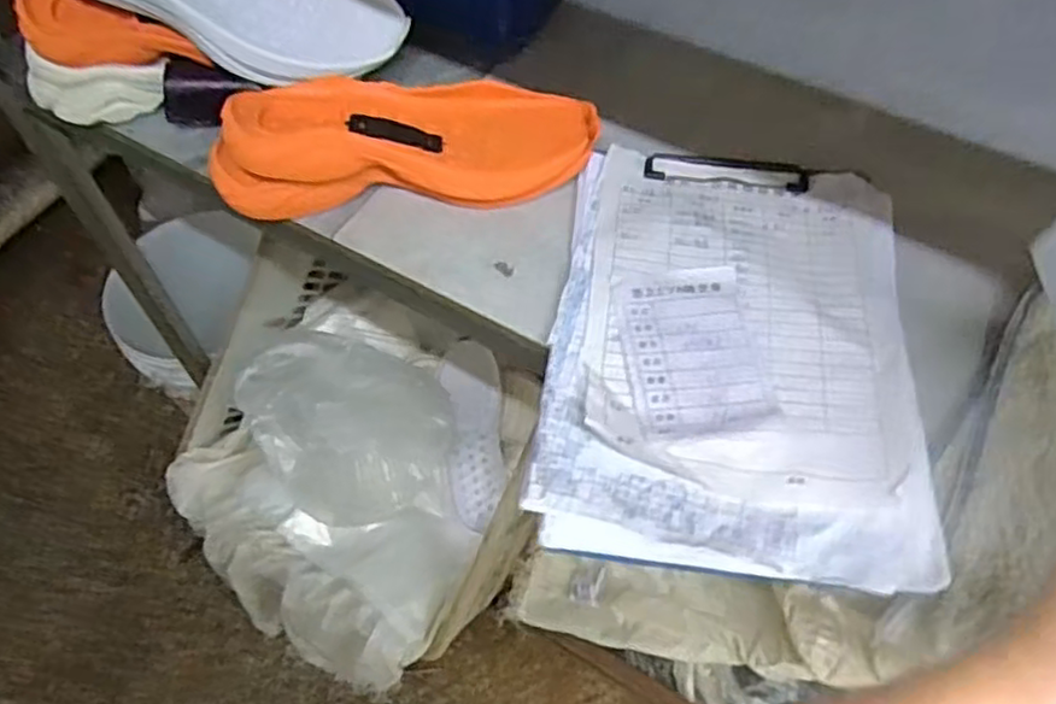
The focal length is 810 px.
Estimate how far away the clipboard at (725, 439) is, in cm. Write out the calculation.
Edge pixels: (742, 165), (742, 575)
Real size ≈ 25.6 cm
Apparent size = 575 − 165 = 410 px
Distance from the camera = focal length × real size / apparent size = 810 × 25.6 / 410 = 50.6 cm
